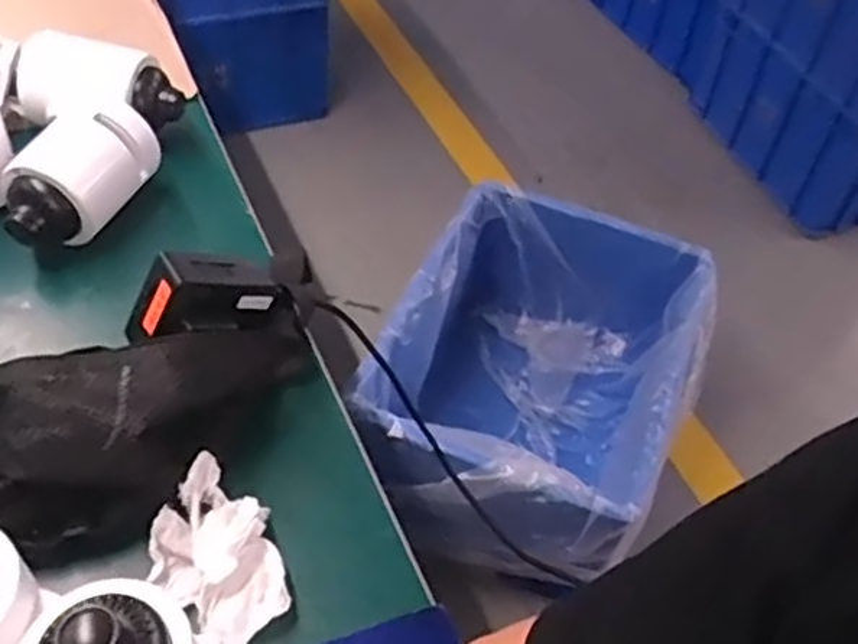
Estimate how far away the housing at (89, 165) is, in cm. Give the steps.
Edge pixels: (14, 236), (139, 112)
True span ~ 13.5 cm
Apparent span = sqrt((139 - 14)**2 + (236 - 112)**2) = 176 px
Focal length ~ 850 px
Depth = focal length * true span / apparent span = 850 * 13.5 / 176 = 65.2 cm
